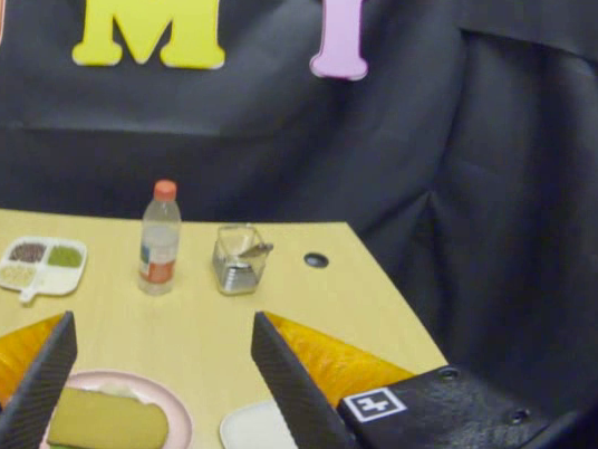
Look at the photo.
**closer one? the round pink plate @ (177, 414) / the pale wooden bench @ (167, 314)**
The round pink plate

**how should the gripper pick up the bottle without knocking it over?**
grip it gently around the middle

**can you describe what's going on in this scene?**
a gripper is reaching over a pale table with a few food-related things on it, including a bottle, a divided dish and a plate with what looks like bread on it. a dark cloth hangs behind the table, with big colourful letters on it.

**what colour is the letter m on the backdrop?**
the letter m is yellow.

